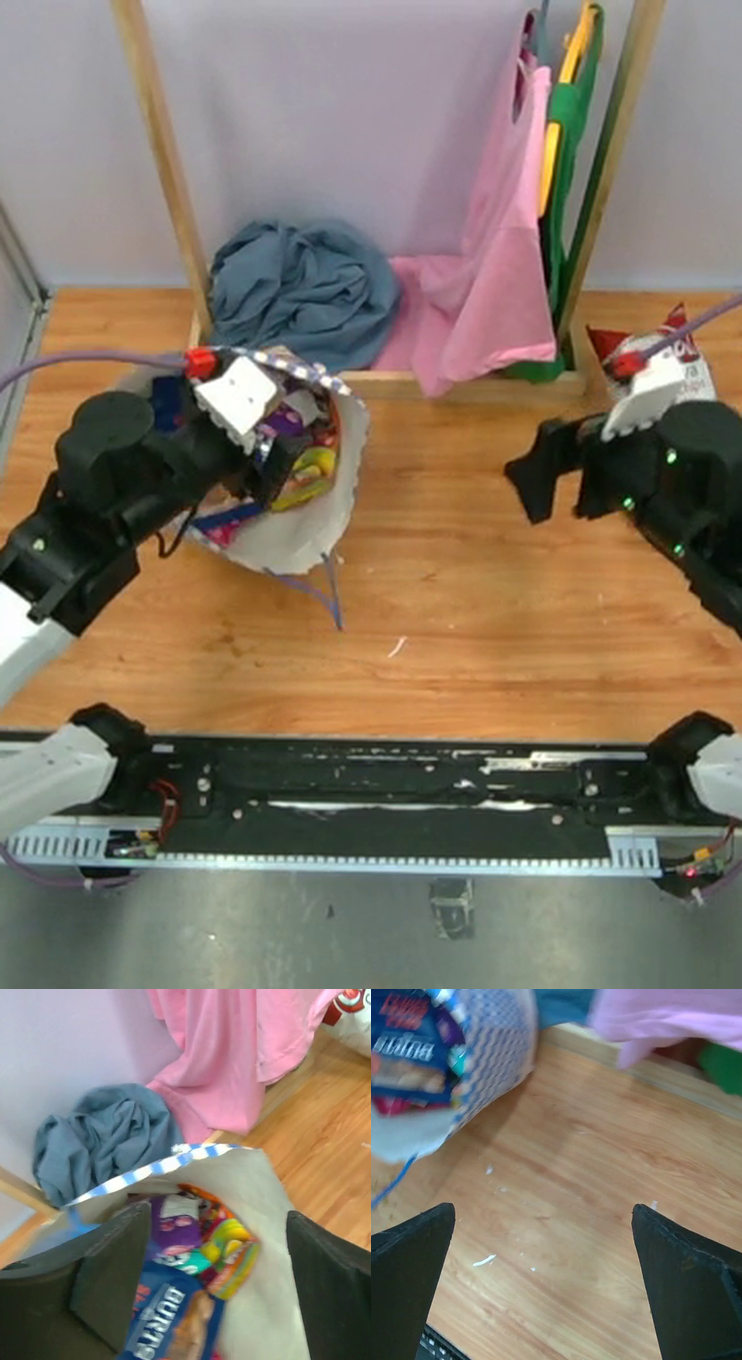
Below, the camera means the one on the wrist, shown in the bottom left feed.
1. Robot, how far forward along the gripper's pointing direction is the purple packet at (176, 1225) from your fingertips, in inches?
3.9
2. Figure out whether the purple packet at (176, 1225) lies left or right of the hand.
left
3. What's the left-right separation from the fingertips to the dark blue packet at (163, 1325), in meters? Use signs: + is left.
0.060
